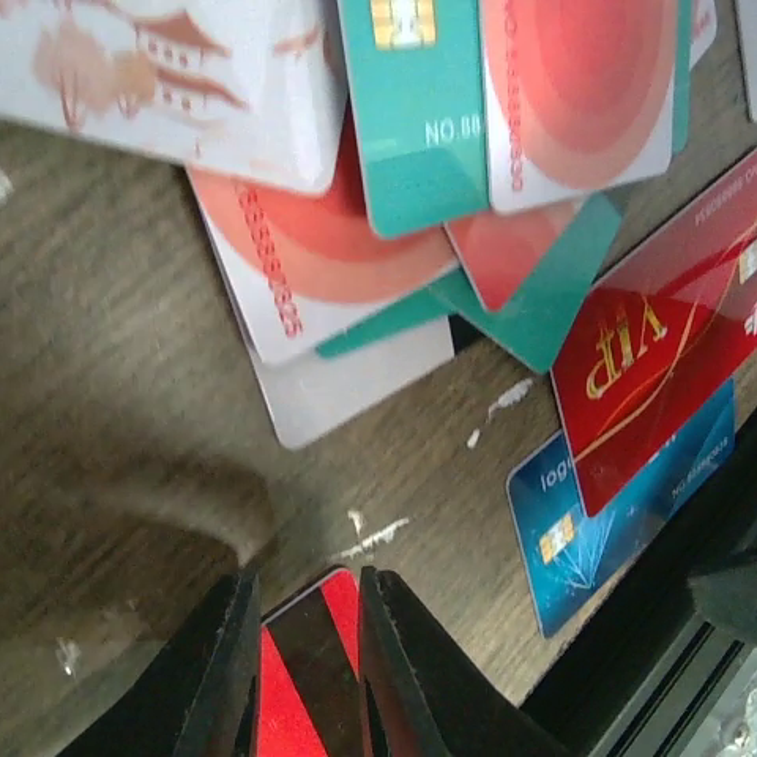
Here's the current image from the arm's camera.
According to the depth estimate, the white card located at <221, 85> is 0.071 metres from the camera.
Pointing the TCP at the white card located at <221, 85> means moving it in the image up.
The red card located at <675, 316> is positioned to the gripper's right.
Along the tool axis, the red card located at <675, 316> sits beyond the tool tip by 0.065 metres.
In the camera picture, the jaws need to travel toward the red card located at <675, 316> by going up.
